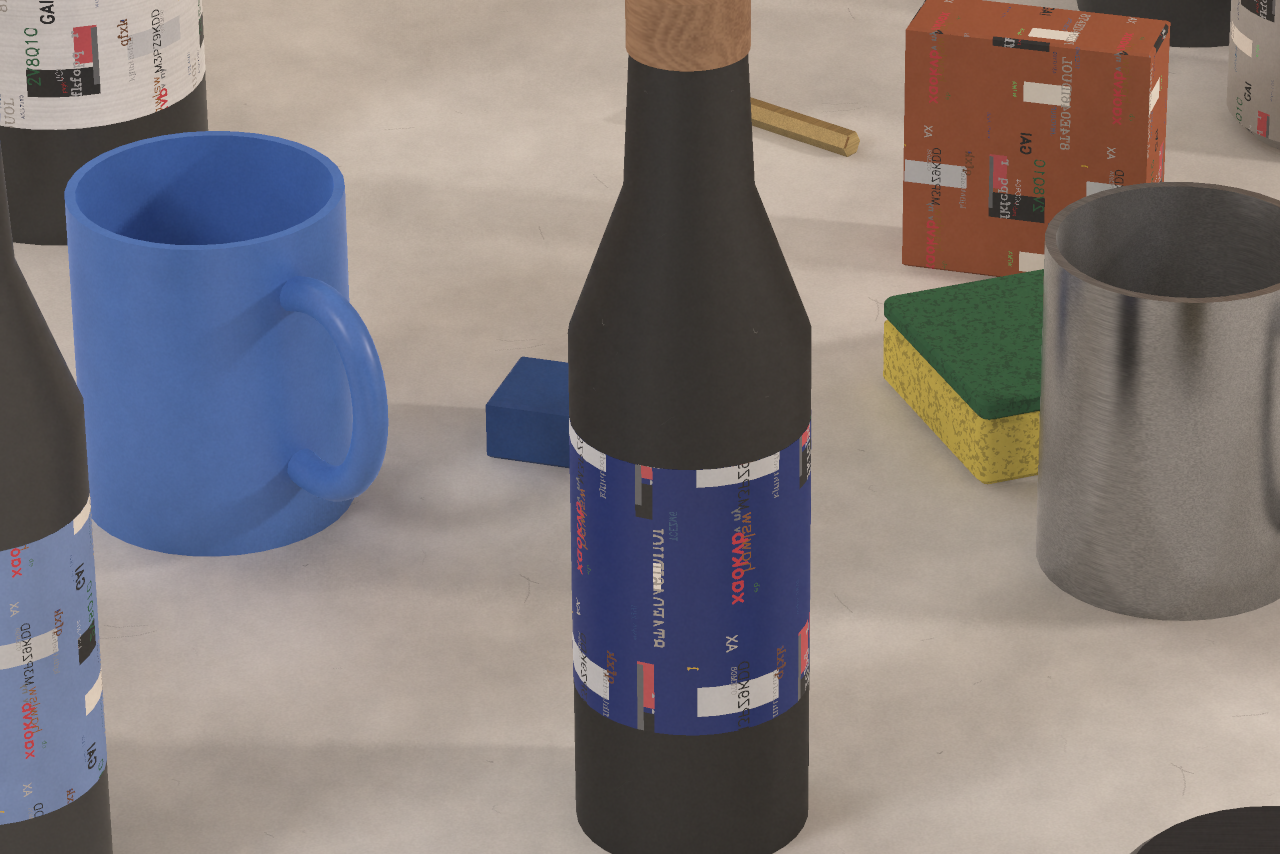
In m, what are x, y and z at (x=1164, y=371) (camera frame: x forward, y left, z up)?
(1.423, -0.140, 0.015)

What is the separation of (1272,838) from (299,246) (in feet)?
1.099

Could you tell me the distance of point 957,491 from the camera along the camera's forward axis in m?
1.525

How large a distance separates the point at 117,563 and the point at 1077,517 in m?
0.268

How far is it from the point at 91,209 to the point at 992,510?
26.9 cm

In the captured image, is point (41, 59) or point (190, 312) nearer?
point (190, 312)

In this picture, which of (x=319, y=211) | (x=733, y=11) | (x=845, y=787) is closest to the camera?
(x=733, y=11)

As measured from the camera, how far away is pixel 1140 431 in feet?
4.703

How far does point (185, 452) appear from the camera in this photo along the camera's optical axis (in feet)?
4.855

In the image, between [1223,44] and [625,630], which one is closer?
[625,630]

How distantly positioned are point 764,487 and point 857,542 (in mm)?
199

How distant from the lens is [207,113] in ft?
5.781

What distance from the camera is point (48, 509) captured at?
126.5 centimetres

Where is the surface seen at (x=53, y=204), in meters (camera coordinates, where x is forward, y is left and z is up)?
(1.667, 0.184, 0.070)

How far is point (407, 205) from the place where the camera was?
1.698 meters

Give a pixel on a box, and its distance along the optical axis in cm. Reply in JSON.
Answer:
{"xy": [1022, 125], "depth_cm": 162.1}

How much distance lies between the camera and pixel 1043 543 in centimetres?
147.9

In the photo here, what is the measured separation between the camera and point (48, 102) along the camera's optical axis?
5.416 ft
